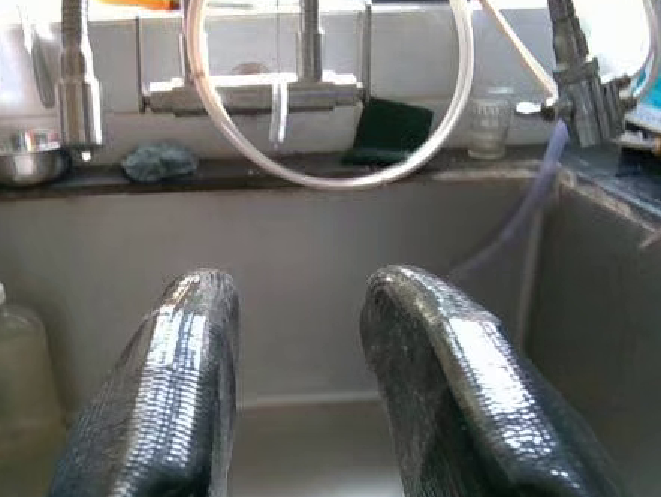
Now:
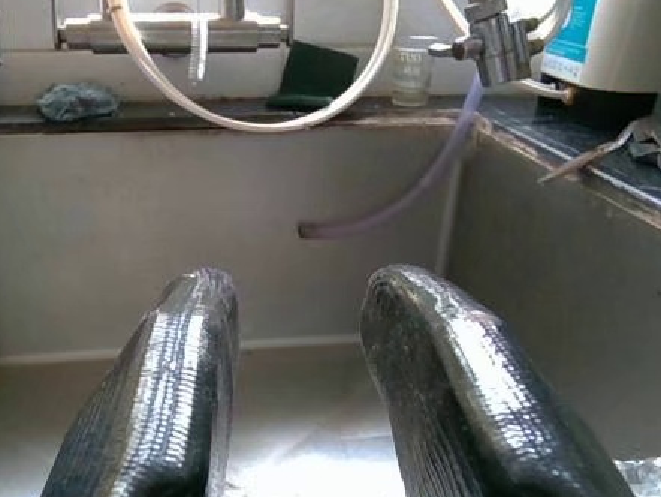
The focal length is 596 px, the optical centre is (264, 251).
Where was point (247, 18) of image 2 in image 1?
[325, 79]
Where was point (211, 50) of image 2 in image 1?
[290, 111]
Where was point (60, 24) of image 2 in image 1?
[145, 90]
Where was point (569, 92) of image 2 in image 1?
[658, 142]
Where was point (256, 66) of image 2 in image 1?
[332, 123]
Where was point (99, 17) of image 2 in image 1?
[182, 81]
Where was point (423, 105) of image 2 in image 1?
[502, 157]
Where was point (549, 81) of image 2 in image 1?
[635, 130]
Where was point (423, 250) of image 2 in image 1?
[504, 306]
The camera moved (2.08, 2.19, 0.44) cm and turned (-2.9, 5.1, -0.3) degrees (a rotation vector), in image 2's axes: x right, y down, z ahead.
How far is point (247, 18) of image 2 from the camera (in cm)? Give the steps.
Match in image 1: (325, 79)
Lens distortion: small
With the camera's turn undone = (325, 79) rotated by (2.9, -5.1, 0.3) degrees = (273, 47)
Shift in y = 47 - 18 = 29 px
Pixels from centre = 47 - 251 = -204 px
Depth = (focal length * move down - pixels from centre * move ahead) / shift = (596 * 2.19 - (-204) * 0.44) / 29 = (1305.24 - (-89.76)) / 29 = 1395 / 29 = 48.1 cm
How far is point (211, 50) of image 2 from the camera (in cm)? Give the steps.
Match in image 1: (290, 111)
Lens distortion: small
With the camera's turn undone = (290, 111) rotated by (2.9, -5.1, 0.3) degrees = (238, 79)
Shift in y = 79 - 50 = 29 px
Pixels from centre = 79 - 251 = -172 px
Depth = (focal length * move down - pixels from centre * move ahead) / shift = (596 * 2.19 - (-172) * 0.44) / 29 = (1305.24 - (-75.68)) / 29 = 1380.92 / 29 = 47.6 cm
